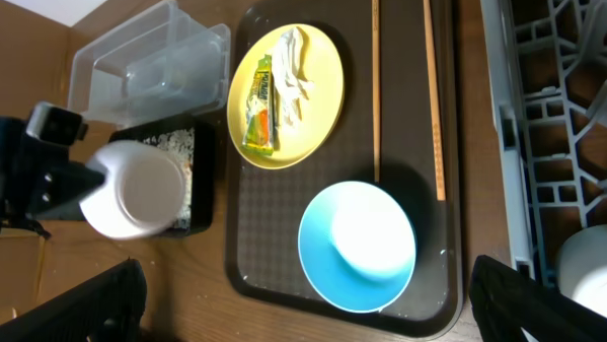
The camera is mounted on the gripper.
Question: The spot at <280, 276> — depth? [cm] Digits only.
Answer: 40.5

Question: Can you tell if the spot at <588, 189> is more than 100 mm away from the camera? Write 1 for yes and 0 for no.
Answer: 1

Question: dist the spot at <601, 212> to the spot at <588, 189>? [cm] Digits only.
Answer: 1.8

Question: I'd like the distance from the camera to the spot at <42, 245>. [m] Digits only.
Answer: 0.864

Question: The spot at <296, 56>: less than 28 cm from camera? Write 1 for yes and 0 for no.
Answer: 0

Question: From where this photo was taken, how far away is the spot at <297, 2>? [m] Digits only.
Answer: 0.434

